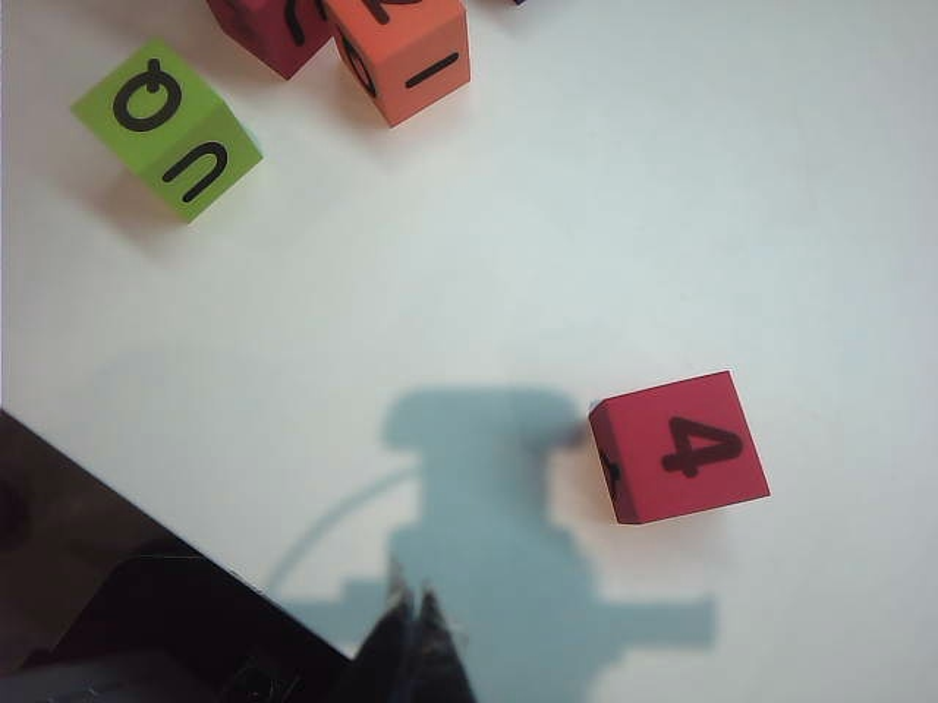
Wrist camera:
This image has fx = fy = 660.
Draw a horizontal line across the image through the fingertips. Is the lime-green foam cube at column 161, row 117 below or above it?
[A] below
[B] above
B
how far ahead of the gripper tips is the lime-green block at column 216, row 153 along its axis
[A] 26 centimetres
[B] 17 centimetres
A
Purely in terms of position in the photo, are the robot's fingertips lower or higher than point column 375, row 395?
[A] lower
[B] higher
A
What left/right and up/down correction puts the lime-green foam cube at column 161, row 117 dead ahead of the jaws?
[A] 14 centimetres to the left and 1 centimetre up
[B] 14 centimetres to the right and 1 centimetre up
A
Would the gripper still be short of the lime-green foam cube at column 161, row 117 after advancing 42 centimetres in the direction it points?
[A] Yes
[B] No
B
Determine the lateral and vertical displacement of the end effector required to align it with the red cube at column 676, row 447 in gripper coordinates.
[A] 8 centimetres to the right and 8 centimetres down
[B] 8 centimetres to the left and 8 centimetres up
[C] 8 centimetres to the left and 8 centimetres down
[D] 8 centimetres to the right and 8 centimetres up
A
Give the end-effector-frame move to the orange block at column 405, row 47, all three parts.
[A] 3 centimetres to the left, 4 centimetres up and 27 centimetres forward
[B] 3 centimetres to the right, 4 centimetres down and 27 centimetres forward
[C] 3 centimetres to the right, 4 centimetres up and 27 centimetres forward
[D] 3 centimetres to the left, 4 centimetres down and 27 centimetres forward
A
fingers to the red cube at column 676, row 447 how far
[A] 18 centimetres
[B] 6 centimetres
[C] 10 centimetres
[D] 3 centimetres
A
